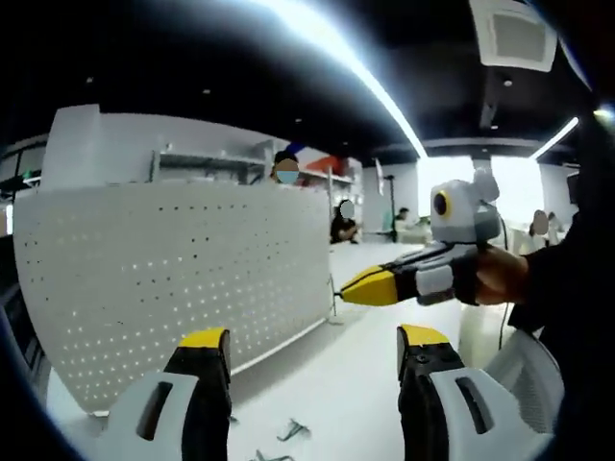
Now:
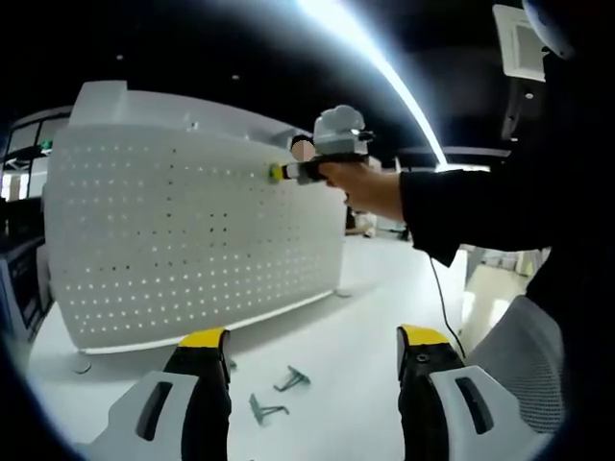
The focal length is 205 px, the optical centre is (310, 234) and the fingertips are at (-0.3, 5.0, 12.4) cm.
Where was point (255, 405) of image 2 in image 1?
[261, 458]
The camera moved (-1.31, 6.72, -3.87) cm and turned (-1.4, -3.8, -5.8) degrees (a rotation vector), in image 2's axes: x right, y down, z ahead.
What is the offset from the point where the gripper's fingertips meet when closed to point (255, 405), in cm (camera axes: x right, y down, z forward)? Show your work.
Same point in image 1: (261, 458)
Lens distortion: too large to triangulate
Depth ≈ 17.7 cm
Right of the camera ≈ -6.7 cm
Down from the camera ≈ 20.8 cm
From the fingertips = (right, down, depth) - fingertips = (-6.7, 20.8, 17.7) - (-0.3, 5.0, 12.4) = (-6.4, 15.8, 5.3) cm
Is that point where the fingertips would close? no
